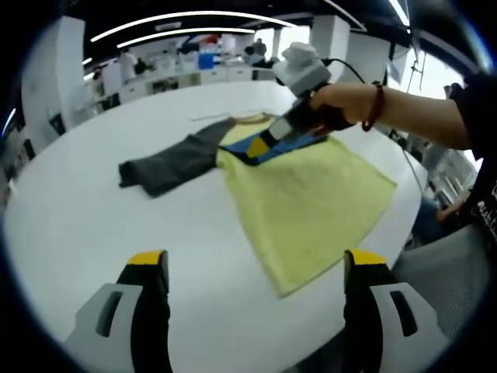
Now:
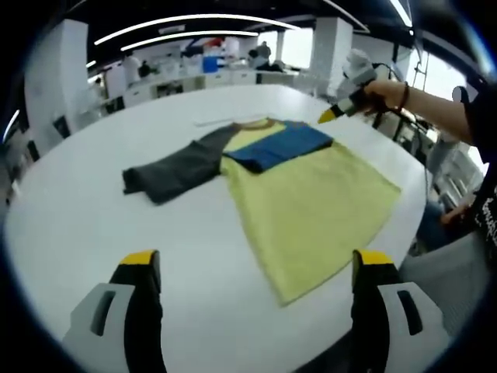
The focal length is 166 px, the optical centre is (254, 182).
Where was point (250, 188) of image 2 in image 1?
[247, 181]
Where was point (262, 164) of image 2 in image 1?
[258, 157]
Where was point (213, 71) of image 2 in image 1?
[209, 67]
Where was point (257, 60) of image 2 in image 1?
[253, 57]
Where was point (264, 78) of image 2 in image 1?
[260, 74]
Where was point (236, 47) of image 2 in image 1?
[232, 44]
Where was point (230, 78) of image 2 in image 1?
[226, 75]
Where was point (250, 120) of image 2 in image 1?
[246, 115]
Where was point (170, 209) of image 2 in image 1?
[167, 202]
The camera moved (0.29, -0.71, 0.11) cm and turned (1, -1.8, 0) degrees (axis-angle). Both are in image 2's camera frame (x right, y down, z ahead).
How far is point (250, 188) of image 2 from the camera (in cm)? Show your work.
Same point in image 1: (247, 181)
Lens distortion: small
Without the rotation = (247, 181) rotated by (-1, 1.8, 0) degrees = (252, 184)
Disparity in y = 184 - 188 = -4 px, too small to triangulate
Estimated depth ~ 26.8 cm
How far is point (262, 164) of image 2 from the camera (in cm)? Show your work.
Same point in image 1: (258, 157)
Lens distortion: small
Without the rotation = (258, 157) rotated by (-1, 1.8, 0) degrees = (263, 160)
Disparity in y = 160 - 164 = -4 px, too small to triangulate
Estimated depth ~ 31.2 cm
